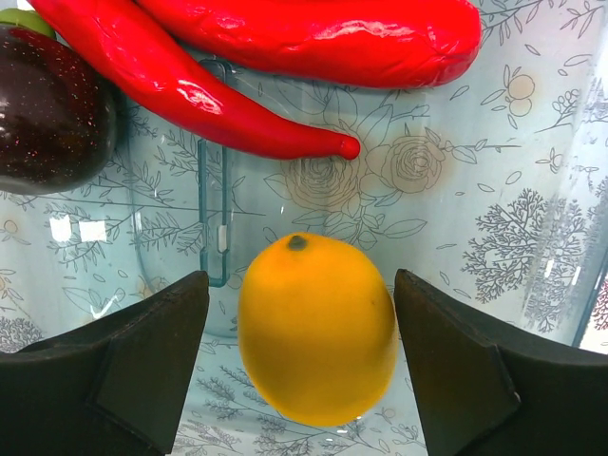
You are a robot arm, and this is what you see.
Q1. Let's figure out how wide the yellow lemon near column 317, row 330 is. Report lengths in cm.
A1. Roughly 6.0 centimetres.

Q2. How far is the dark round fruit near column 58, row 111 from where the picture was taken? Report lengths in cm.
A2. Roughly 13.1 centimetres.

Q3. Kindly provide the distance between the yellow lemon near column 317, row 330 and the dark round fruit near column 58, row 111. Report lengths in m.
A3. Roughly 0.120 metres.

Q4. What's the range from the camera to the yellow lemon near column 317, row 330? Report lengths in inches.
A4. Roughly 5.0 inches.

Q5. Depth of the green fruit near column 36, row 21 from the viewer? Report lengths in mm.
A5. Roughly 136 millimetres.

